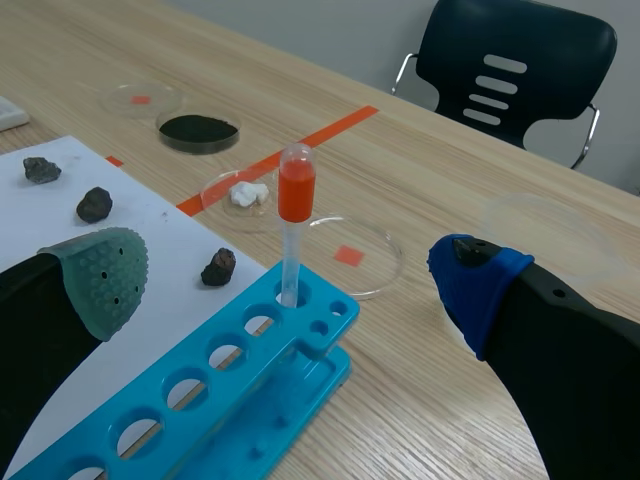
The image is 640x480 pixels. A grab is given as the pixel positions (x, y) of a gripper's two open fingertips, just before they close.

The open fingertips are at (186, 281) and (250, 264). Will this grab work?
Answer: Yes

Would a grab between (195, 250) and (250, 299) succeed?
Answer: Yes

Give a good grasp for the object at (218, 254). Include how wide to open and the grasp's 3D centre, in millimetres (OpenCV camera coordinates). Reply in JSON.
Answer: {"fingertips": [[206, 258], [237, 290]], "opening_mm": 38, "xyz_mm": [-76, 27, 286]}

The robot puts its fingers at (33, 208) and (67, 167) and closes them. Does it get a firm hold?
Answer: No

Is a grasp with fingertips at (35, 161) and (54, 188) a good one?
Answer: Yes

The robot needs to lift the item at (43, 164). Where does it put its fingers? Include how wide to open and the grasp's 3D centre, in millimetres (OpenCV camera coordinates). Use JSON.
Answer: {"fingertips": [[28, 192], [58, 159]], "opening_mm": 50, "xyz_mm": [-245, -55, 336]}

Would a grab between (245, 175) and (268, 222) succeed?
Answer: Yes

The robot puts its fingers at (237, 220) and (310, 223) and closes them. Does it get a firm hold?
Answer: No

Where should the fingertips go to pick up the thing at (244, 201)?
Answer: [[212, 196], [282, 200]]

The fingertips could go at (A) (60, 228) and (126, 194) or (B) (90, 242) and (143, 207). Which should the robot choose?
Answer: A

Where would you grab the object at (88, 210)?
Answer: [[62, 218], [127, 204]]

